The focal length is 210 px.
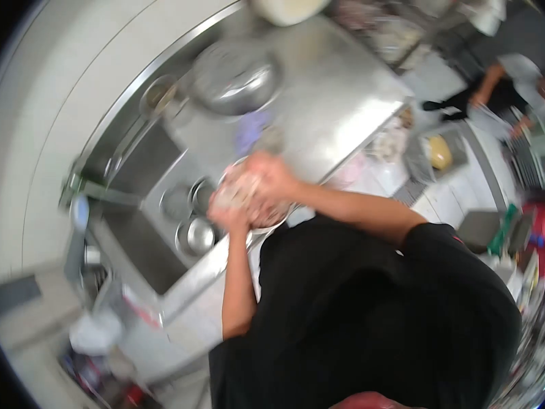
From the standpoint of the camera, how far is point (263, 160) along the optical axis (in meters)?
0.40

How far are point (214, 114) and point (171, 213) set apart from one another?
1.808 feet

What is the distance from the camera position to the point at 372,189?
1.50 m

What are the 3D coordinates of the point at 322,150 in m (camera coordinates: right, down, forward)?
(0.166, -0.181, 0.674)

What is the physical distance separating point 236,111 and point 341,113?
1.318 ft

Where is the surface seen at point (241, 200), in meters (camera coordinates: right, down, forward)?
(-0.061, -0.007, 0.411)

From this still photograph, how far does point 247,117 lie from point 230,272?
462 mm

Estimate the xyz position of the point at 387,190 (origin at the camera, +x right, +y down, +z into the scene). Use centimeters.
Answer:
(92.1, -11.2, 149.1)

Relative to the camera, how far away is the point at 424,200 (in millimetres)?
1451

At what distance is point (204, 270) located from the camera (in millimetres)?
702

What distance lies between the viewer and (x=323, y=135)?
0.68 m

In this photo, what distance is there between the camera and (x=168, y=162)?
1043 millimetres

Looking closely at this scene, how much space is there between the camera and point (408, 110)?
127.7cm

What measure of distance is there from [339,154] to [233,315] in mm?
612

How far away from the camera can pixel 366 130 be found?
801mm

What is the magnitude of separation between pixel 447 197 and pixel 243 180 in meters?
1.91

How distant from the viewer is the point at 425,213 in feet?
4.91

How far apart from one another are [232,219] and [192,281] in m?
0.40
